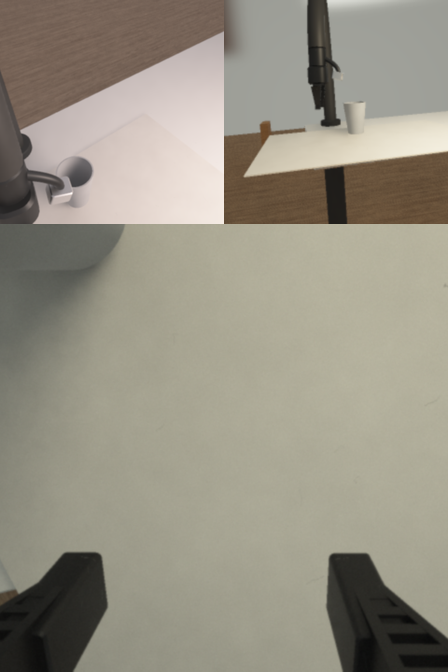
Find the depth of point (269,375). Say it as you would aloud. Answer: Eighteen centimetres
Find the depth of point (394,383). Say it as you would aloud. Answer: Eighteen centimetres
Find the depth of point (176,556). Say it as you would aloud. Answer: Twenty-one centimetres
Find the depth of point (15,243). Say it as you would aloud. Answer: Ten centimetres
